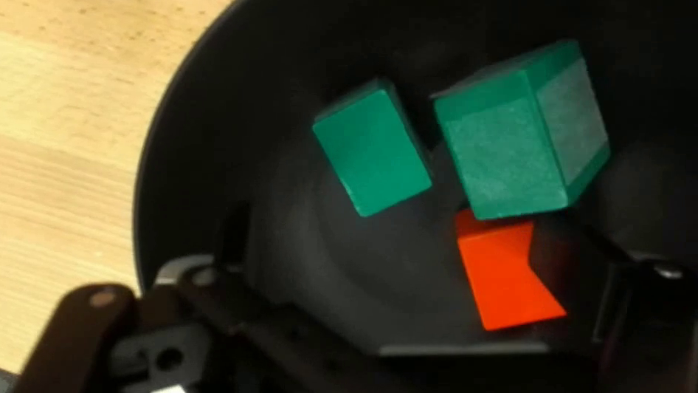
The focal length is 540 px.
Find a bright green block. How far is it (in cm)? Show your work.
Pixel: (370, 149)
Opposite edges: (346, 96), (397, 203)
Size in pixels = sqrt((397 - 346)**2 + (203 - 96)**2) = 119 px
Actual size ~ 3.9 cm
Depth = focal length * actual size / size in pixels = 540 * 3.9 / 119 = 17.7 cm
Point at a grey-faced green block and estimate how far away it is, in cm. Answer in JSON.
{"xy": [522, 131], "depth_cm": 14.4}
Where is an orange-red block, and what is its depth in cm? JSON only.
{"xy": [501, 275], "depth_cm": 17.4}
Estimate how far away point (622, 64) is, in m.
0.14
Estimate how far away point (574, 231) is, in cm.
14.2
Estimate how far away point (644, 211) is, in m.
0.16
